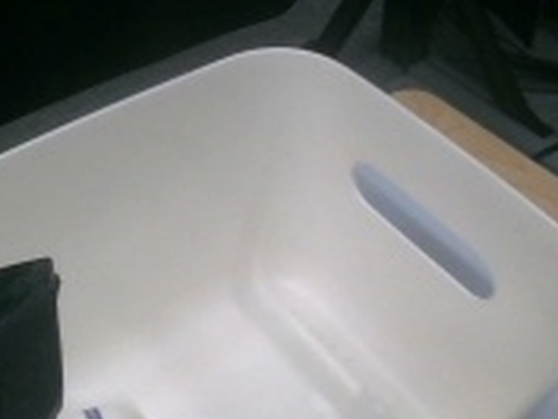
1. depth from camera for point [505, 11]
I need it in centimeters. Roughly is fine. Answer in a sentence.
Point [505, 11] lies at roughly 139 centimeters from the camera.
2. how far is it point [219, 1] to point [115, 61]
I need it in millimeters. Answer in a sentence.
The 3D distance between point [219, 1] and point [115, 61] comes to 238 millimeters.
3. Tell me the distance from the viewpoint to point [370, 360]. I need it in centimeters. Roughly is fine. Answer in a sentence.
The distance between the lens and point [370, 360] is 35 centimeters.
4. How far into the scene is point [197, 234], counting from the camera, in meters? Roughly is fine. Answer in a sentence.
The depth of point [197, 234] is 0.35 meters.
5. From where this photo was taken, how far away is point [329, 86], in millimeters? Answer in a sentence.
In camera coordinates, point [329, 86] has a depth of 292 millimeters.
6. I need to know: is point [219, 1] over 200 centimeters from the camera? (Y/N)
N
